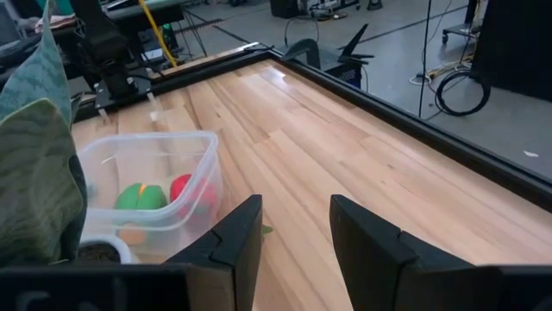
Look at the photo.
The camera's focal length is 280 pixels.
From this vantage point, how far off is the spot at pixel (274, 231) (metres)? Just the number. 0.295
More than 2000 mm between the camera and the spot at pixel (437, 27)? Yes.
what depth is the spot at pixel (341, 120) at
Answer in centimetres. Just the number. 44.8
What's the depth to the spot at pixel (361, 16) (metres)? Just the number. 3.860
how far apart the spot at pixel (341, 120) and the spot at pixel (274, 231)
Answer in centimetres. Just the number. 23.1
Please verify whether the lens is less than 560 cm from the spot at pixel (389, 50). Yes.
